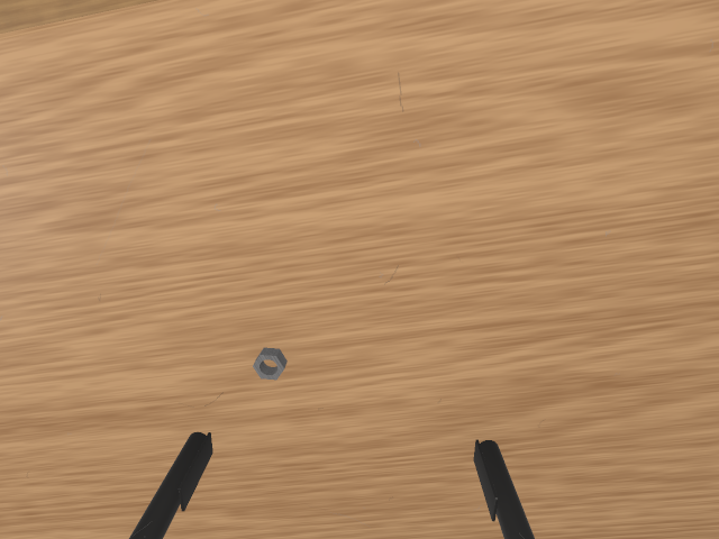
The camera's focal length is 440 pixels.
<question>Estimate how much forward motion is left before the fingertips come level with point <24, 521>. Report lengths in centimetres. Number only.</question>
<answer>0.9</answer>
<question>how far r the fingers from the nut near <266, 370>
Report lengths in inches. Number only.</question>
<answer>1.6</answer>
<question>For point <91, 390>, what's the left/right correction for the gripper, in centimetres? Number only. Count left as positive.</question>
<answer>9.4</answer>
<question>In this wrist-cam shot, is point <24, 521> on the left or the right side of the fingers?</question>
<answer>left</answer>
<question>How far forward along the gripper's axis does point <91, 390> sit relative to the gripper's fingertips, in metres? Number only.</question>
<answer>0.005</answer>
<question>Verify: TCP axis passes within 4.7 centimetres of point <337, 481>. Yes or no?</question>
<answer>yes</answer>
